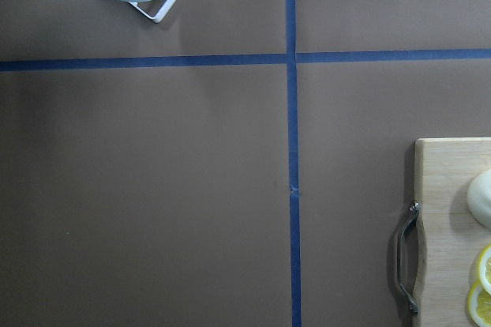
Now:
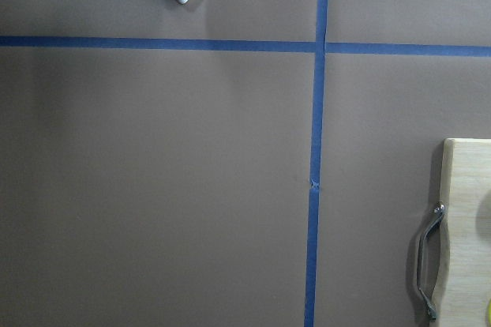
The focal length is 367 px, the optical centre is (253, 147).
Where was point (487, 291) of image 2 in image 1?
[465, 284]
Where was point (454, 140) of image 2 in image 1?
[424, 140]
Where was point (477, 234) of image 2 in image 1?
[451, 230]
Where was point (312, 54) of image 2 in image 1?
[284, 65]
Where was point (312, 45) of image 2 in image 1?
[283, 56]
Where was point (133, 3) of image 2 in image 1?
[110, 25]
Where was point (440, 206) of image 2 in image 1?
[415, 204]
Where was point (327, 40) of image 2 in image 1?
[298, 51]
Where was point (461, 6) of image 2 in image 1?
[423, 12]
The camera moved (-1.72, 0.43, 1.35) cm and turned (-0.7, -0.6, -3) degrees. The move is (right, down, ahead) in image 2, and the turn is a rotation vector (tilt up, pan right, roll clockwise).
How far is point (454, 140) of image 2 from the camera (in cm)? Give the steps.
In image 1: (424, 140)
Lens distortion: small
With the camera's turn undone = (424, 140) rotated by (0.7, 0.6, 3) degrees = (429, 145)
Parallax in x = 429 - 454 = -25 px
Pixels from centre = 429 - 253 = 176 px
Depth = (focal length * move right - pixels from centre * move ahead) / parallax = (367 * (-1.72) - 176 * 1.35) / (-25) = (-631.24 - 237.6) / (-25) = -868.84 / (-25) = 34.8 cm
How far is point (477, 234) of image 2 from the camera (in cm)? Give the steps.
In image 1: (451, 230)
Lens distortion: small
With the camera's turn undone = (451, 230) rotated by (0.7, 0.6, 3) degrees = (451, 236)
Parallax in x = 451 - 477 = -26 px
Pixels from centre = 451 - 253 = 198 px
Depth = (focal length * move right - pixels from centre * move ahead) / parallax = (367 * (-1.72) - 198 * 1.35) / (-26) = (-631.24 - 267.3) / (-26) = -898.54 / (-26) = 34.6 cm
